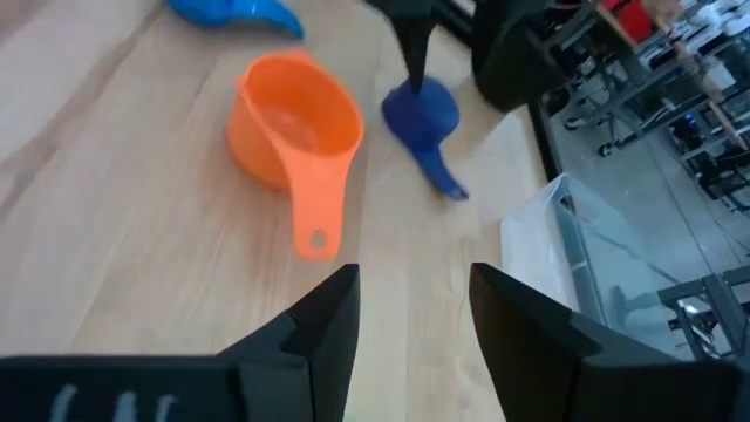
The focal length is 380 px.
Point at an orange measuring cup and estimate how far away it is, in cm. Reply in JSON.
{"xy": [295, 128], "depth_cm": 28.5}
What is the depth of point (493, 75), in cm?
50.8
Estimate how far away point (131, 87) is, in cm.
23.0
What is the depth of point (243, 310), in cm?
20.8
